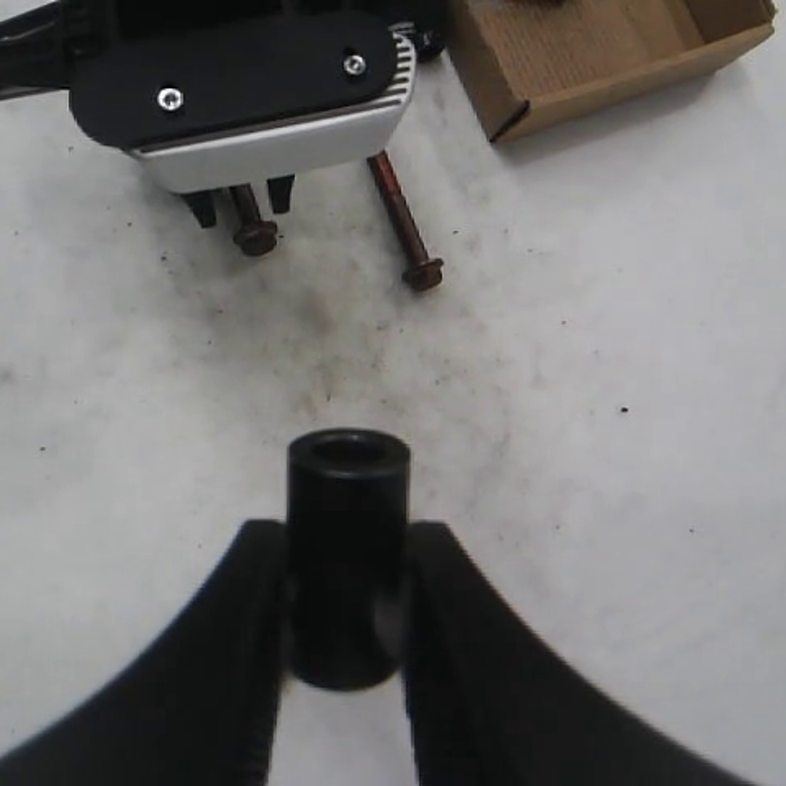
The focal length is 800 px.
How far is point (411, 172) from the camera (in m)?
0.39
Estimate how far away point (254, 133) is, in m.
0.19
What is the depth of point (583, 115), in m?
0.41
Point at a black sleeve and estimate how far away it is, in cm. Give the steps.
Pixel: (346, 549)
Edges: (347, 428), (347, 691)
Span in the image = 691 - 428 = 263 px
Physical span ≈ 3.6 cm
Depth = focal length · physical span / span in the image = 800 · 3.6 / 263 = 11.0 cm
